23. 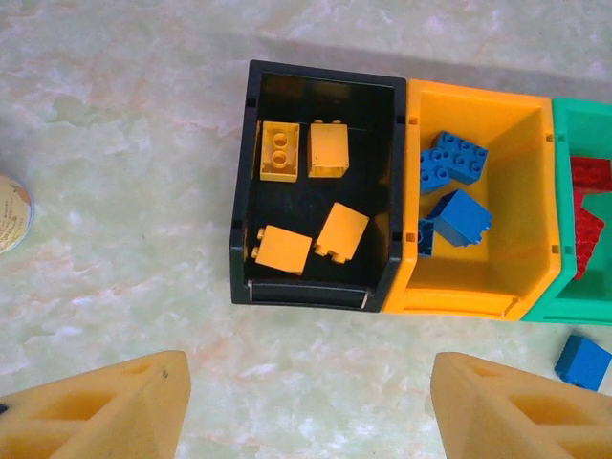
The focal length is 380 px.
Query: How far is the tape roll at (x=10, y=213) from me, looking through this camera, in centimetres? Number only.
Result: 29.1
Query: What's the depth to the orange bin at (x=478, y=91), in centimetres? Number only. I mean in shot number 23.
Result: 29.2
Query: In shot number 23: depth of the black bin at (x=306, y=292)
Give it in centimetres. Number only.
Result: 29.1
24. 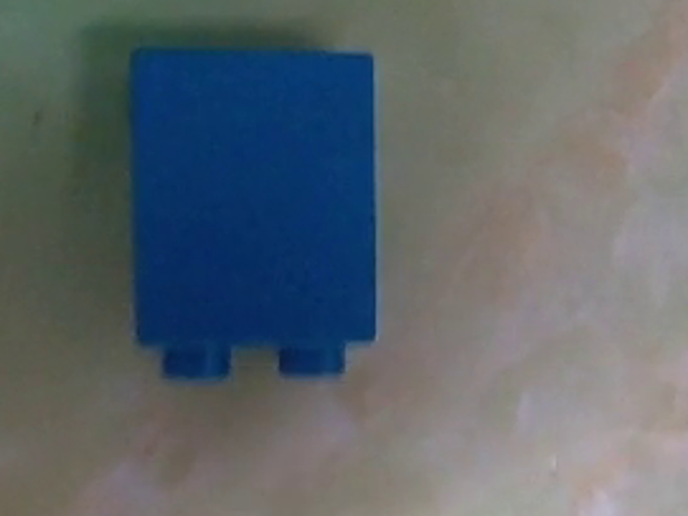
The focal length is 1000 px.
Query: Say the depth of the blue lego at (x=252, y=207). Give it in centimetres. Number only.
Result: 13.0
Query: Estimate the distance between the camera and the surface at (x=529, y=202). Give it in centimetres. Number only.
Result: 15.2
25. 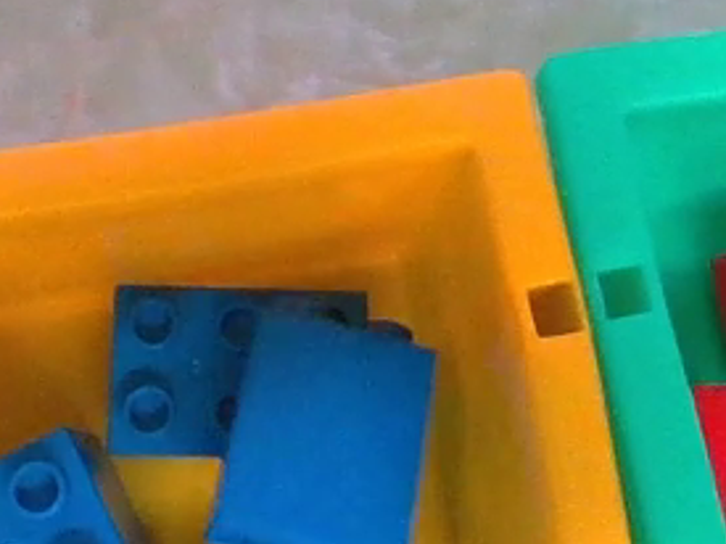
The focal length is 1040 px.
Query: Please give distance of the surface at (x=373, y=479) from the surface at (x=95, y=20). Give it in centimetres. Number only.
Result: 11.9
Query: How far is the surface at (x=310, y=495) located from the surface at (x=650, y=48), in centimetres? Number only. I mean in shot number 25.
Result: 8.7
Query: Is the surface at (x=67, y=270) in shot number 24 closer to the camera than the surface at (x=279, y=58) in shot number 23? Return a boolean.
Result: true
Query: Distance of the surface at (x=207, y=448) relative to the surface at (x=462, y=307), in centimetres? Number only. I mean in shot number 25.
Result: 5.6
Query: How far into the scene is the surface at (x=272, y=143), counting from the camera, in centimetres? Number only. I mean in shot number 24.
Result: 13.1
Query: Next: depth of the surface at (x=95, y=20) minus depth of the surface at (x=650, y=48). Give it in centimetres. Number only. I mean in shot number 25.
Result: 7.4
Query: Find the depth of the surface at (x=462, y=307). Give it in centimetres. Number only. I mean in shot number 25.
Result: 16.8
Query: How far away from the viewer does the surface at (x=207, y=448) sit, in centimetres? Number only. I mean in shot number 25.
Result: 18.8
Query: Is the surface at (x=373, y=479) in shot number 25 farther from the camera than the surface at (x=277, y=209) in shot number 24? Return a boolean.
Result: true
